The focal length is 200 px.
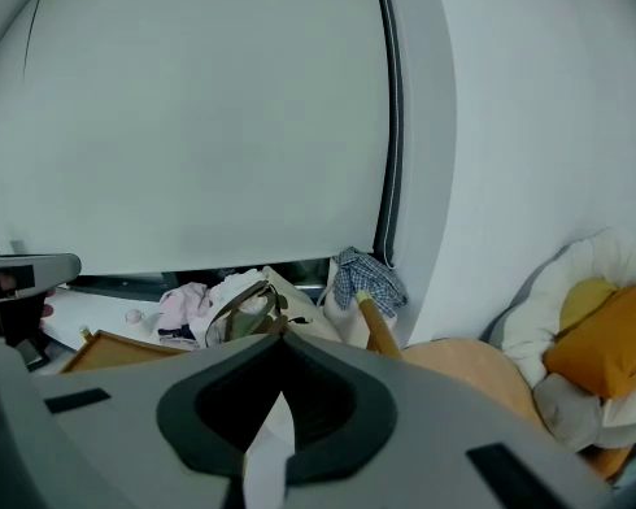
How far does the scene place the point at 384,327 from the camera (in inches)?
10.87

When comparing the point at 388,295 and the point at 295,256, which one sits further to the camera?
the point at 295,256

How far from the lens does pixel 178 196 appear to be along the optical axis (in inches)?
21.01

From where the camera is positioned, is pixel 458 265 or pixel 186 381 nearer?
pixel 186 381

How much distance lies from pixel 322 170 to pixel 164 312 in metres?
0.822

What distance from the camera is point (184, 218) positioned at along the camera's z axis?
22.71 inches

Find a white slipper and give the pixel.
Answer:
(266, 460)

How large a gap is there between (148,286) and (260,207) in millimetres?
839

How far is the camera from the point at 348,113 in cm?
51.8

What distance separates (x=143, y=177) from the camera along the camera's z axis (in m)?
0.469

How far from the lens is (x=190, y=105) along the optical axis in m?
0.409

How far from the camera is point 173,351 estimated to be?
321 mm

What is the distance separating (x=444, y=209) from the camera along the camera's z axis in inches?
16.99

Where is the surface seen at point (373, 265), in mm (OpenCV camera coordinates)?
(176, 36, 628)

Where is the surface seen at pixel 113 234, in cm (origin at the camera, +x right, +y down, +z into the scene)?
(-80.2, -6.8, 52.5)

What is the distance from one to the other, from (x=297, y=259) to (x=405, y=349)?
0.493m

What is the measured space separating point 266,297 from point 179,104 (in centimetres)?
67.8

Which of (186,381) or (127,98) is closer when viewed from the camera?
(186,381)
